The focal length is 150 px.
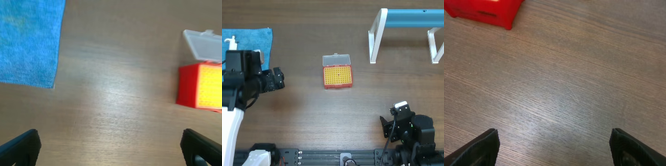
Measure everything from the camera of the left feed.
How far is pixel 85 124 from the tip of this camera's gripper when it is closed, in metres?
0.206

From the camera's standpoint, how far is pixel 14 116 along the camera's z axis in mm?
265

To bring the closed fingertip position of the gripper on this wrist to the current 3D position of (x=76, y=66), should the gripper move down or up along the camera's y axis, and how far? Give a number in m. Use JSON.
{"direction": "up", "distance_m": 0.069}

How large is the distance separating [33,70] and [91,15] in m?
0.156

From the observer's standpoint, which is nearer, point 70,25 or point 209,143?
point 209,143

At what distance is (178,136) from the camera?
334mm

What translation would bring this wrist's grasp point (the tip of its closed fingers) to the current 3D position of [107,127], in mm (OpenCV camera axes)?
(-6, 52, 204)

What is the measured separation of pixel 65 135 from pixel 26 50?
0.175 metres

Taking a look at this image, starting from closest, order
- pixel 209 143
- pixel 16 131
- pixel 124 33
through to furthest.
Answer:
1. pixel 209 143
2. pixel 16 131
3. pixel 124 33

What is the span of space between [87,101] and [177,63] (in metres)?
0.214

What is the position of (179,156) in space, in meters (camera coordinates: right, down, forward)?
(0.152, 0.162, 0.333)

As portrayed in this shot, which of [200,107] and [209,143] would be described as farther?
[200,107]

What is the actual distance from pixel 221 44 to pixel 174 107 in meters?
0.193

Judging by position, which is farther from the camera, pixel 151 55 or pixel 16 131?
pixel 151 55

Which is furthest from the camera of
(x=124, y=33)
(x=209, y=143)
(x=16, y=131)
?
(x=124, y=33)

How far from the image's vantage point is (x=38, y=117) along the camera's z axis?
0.898 feet

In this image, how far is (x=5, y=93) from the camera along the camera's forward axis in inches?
10.34

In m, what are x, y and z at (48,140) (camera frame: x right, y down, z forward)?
(-0.118, 0.109, 0.277)

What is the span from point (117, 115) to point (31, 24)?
24.0 cm

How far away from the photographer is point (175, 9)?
0.338 metres

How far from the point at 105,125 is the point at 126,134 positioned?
49 millimetres

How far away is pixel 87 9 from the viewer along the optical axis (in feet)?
0.969

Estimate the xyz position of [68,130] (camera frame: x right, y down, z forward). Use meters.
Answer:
(-0.082, 0.091, 0.285)

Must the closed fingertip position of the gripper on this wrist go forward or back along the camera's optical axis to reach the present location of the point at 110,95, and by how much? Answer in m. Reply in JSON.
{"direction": "forward", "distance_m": 0.207}

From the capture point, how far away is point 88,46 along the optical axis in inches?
11.62

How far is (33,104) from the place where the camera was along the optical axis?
272mm

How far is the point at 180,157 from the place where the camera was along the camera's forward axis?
0.333 metres
